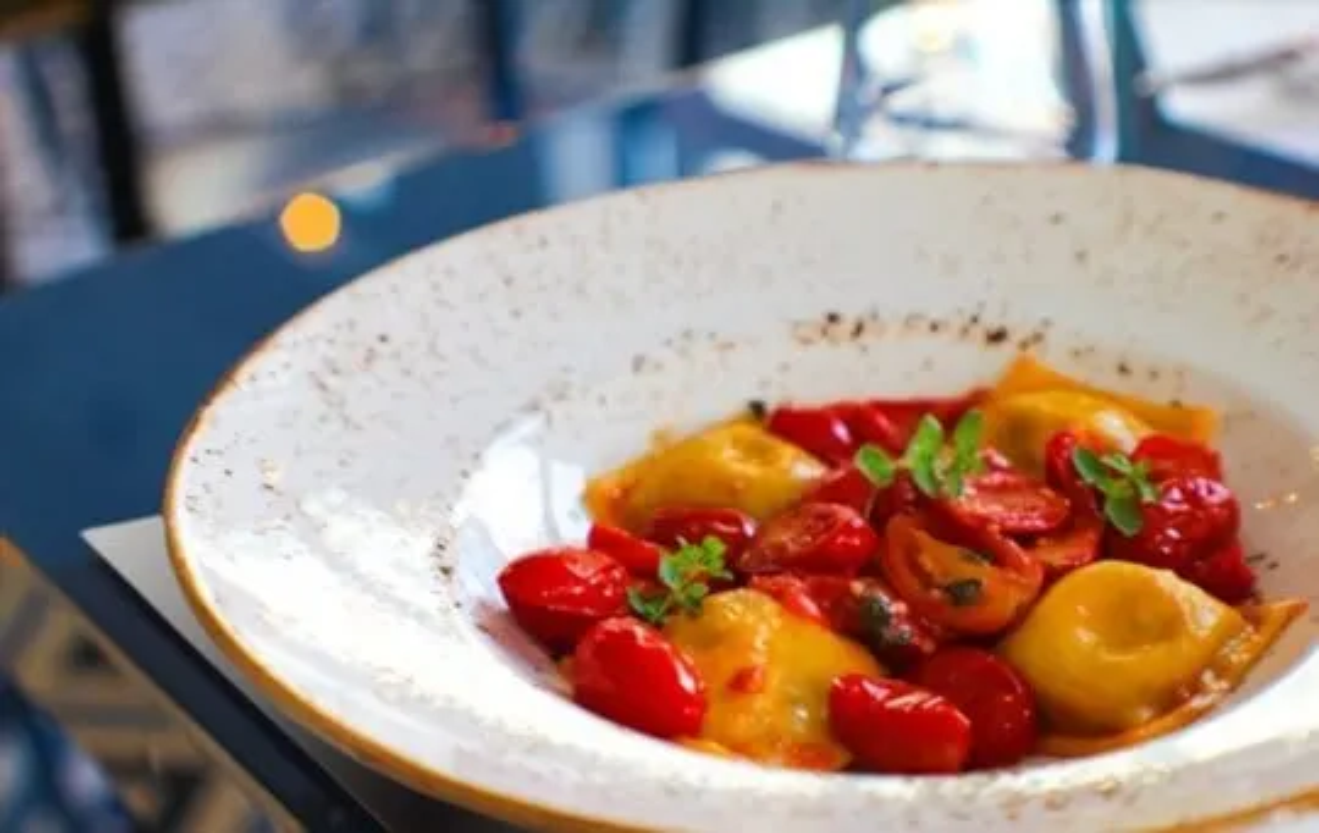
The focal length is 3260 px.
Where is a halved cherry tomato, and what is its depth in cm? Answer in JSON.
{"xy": [958, 577], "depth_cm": 59.9}
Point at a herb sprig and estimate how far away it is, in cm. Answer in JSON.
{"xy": [931, 458], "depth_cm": 62.1}
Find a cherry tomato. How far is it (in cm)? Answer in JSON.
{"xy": [856, 614], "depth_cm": 59.7}
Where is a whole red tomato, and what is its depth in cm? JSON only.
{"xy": [897, 726], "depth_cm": 56.0}
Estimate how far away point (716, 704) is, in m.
0.579
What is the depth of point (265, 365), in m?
0.647
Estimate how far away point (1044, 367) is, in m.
0.694
